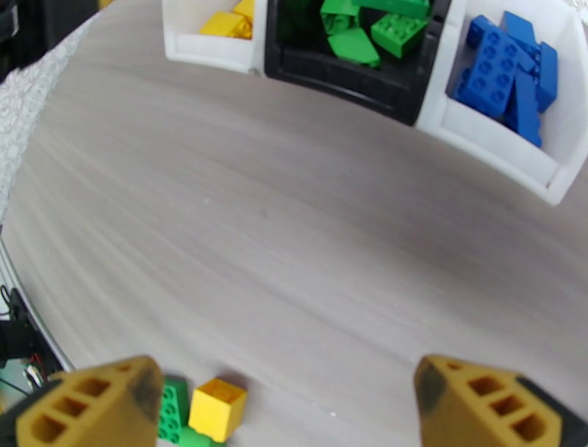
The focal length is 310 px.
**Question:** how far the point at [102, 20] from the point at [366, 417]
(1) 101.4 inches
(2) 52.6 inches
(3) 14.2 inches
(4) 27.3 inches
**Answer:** (4)

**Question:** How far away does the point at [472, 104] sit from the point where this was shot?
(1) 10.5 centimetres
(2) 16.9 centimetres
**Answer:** (2)

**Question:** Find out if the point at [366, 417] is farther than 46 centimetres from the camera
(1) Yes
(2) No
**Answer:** (2)

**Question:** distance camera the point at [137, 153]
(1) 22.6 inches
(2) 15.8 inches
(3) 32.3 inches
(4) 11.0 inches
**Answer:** (4)

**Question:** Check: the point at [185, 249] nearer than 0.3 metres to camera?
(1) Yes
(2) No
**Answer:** (1)

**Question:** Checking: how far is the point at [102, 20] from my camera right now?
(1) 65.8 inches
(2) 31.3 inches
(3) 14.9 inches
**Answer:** (3)

